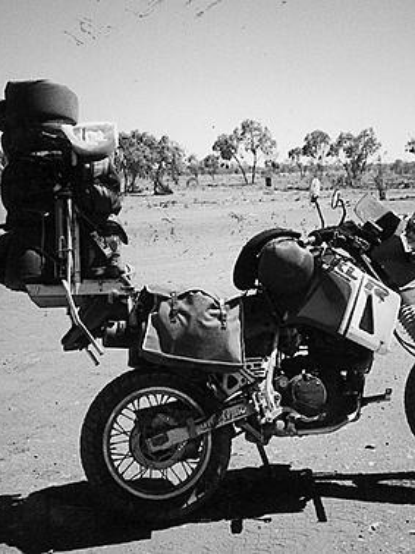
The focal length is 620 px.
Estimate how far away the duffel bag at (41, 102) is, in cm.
321.9
